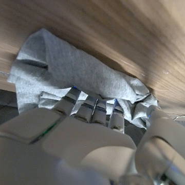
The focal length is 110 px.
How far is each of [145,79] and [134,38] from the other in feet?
0.232

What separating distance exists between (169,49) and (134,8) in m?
0.044

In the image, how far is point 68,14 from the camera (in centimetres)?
7.3

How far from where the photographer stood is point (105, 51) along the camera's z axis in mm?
99

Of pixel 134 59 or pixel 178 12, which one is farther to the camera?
pixel 134 59

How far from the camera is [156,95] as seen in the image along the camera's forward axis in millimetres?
198

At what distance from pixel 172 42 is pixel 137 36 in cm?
2.5

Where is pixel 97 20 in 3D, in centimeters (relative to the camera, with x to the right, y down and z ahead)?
(0.4, -4.1, 7.2)

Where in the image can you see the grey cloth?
(65, 61)

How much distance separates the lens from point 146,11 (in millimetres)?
58

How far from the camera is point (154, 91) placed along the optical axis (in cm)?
17.7

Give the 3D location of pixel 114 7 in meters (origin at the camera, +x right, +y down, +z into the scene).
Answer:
(0.012, -0.042, 0.061)

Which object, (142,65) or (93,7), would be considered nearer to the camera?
(93,7)

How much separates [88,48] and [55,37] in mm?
25

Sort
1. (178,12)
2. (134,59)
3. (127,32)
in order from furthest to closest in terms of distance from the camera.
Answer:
(134,59) → (127,32) → (178,12)

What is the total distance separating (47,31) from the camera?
0.290ft

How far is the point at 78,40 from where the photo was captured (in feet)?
0.306

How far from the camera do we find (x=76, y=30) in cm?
8.4
